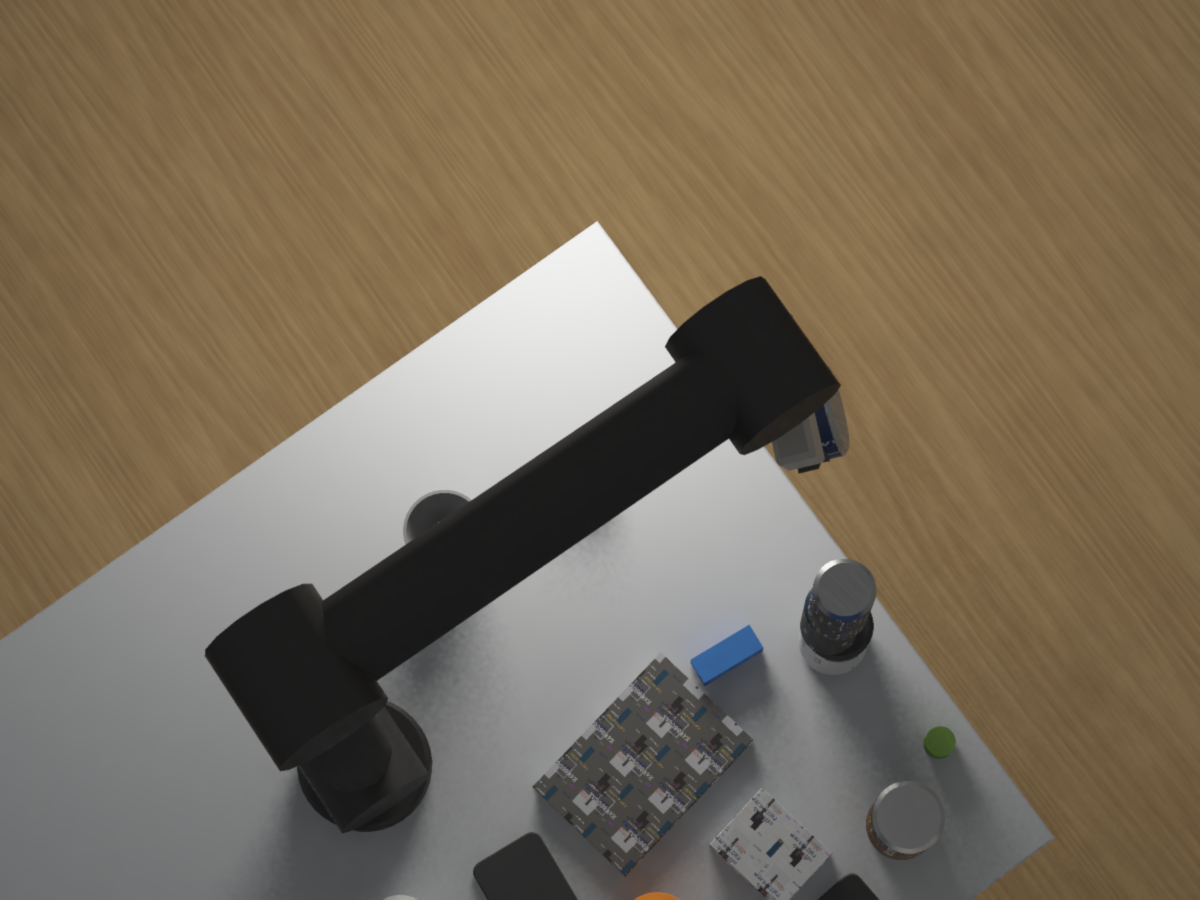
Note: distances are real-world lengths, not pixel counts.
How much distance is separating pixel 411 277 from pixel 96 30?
52.6 centimetres

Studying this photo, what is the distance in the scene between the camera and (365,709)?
2.204m

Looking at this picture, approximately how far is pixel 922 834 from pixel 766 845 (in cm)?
16.8

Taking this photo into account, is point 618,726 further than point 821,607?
Yes

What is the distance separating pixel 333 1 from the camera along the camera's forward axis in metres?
3.821

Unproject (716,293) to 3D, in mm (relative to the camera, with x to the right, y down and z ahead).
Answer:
(146, -196, 3731)

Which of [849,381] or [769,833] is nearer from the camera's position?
[769,833]

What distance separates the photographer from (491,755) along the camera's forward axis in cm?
285.5

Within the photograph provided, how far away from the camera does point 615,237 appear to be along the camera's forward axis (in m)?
3.750

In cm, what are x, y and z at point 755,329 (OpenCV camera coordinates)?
(12.0, -9.3, 230.2)

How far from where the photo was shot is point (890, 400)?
12.132ft

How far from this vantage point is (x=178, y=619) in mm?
2891

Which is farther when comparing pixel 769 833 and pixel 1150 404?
pixel 1150 404

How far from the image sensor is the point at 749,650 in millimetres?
2833

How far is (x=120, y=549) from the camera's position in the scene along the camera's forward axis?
3698 millimetres

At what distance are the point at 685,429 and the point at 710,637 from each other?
0.615 meters

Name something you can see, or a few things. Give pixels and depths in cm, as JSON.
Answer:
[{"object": "cylinder", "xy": [939, 742], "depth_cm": 281.4}]

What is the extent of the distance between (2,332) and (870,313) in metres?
1.092
